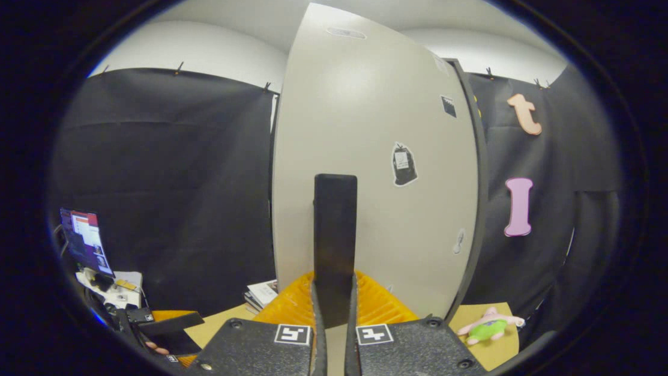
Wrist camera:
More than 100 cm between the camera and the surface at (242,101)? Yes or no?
no

